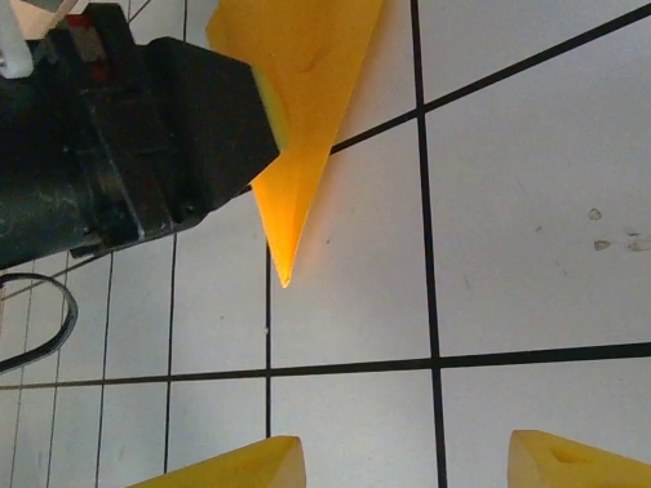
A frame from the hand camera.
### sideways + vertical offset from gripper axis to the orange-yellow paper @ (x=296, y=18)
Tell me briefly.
It's 4.9cm left and 7.3cm up.

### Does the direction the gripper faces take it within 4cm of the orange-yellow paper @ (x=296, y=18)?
no

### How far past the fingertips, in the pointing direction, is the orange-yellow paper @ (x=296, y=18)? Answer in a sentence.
The forward offset of the orange-yellow paper @ (x=296, y=18) from the gripper's fingertips along the approach axis is 20.8cm.

